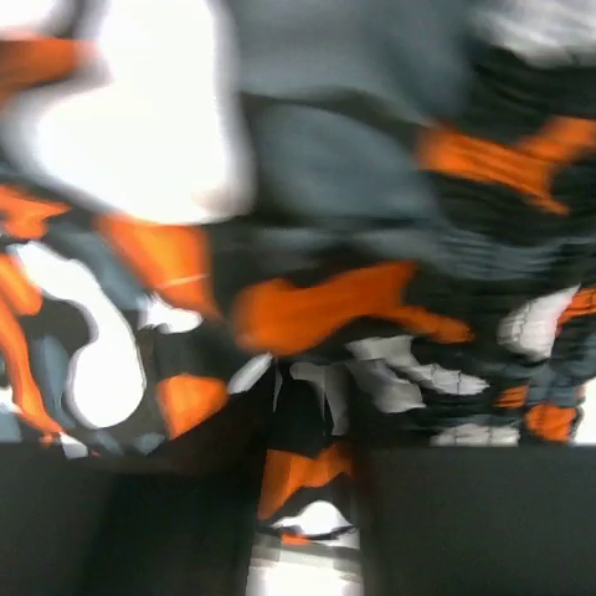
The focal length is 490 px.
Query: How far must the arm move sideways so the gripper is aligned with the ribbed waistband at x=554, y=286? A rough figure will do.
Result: Right by 0.05 metres.
